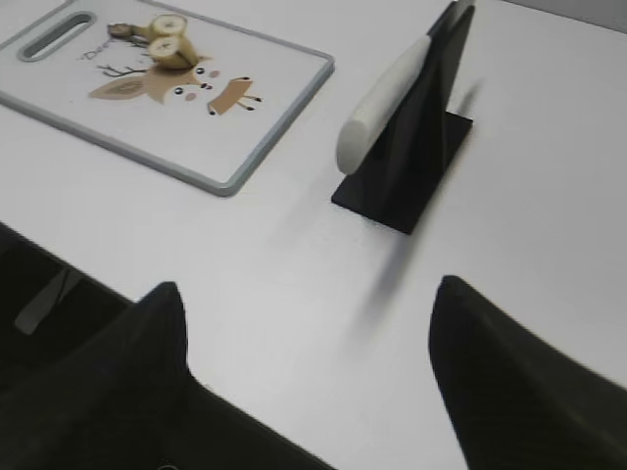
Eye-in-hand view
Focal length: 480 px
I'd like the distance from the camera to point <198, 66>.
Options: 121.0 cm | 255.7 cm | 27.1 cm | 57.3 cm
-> 57.3 cm
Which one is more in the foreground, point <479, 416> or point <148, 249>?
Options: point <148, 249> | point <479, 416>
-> point <479, 416>
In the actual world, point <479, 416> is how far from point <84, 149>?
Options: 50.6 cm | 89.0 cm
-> 50.6 cm
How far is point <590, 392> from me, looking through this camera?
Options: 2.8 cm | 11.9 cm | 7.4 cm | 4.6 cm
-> 7.4 cm
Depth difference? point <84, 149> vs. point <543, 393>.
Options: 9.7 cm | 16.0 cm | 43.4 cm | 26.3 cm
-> 43.4 cm
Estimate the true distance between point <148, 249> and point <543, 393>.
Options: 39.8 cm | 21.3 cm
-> 39.8 cm
